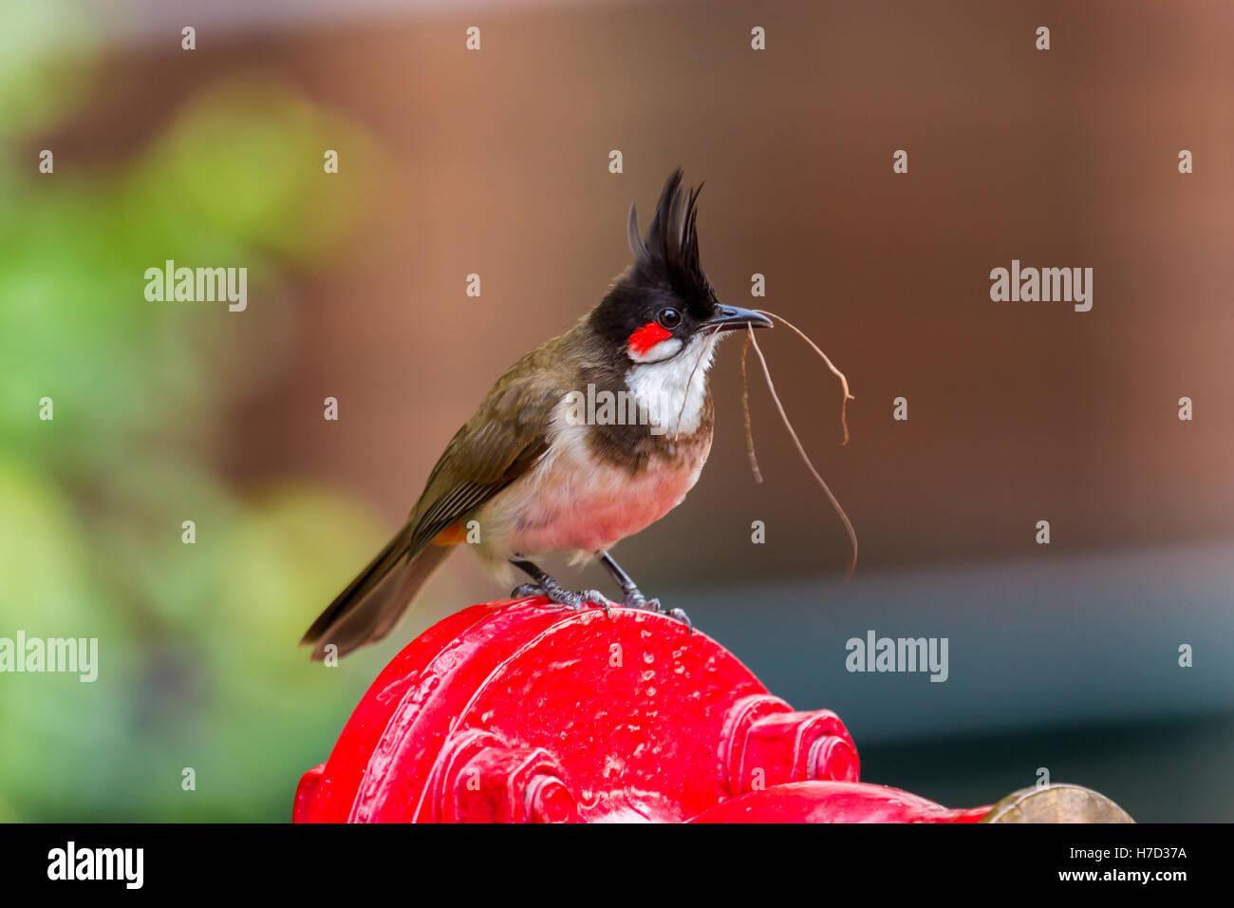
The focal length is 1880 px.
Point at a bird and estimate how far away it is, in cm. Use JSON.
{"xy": [570, 443], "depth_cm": 60.9}
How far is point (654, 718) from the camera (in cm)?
48.7
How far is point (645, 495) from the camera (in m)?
0.606
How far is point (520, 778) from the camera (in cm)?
43.8
